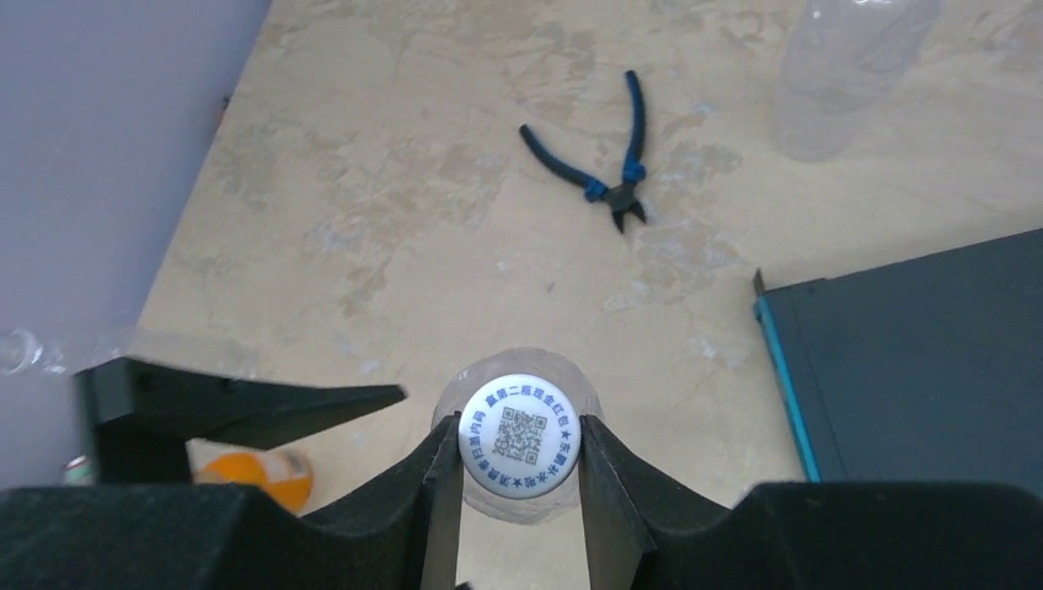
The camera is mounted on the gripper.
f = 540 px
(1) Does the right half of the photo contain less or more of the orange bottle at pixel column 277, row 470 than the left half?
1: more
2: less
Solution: 2: less
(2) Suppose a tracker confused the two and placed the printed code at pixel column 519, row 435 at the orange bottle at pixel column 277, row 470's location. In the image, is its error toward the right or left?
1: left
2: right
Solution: 1: left
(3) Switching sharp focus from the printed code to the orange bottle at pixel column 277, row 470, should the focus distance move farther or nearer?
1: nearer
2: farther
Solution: 2: farther
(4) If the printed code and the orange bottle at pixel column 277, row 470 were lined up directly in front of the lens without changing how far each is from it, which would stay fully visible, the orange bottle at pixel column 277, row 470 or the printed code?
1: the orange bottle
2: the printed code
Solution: 2: the printed code
